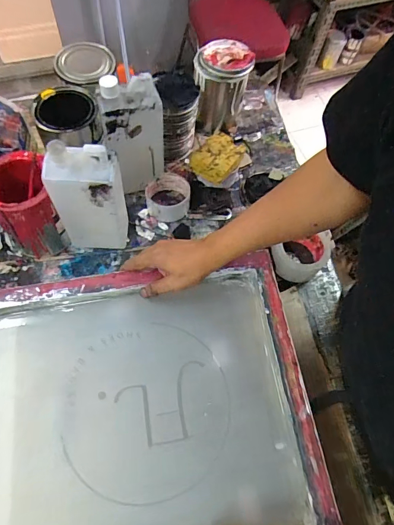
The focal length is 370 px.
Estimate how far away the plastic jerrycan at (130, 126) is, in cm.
62.9
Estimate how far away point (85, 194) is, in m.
0.538
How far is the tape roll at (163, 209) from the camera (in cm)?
69.2
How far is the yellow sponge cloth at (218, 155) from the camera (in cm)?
67.7
